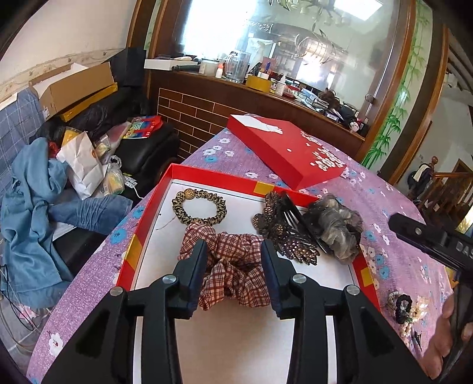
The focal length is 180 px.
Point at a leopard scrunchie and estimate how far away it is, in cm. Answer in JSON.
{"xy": [220, 206], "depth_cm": 21.2}
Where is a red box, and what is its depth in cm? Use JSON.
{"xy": [213, 174], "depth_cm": 22.6}
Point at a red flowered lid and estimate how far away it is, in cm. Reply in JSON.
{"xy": [283, 147], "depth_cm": 34.3}
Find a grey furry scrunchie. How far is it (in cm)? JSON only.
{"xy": [334, 221], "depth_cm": 17.6}
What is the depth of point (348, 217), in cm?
20.9
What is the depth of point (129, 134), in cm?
73.9
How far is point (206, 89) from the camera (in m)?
0.728
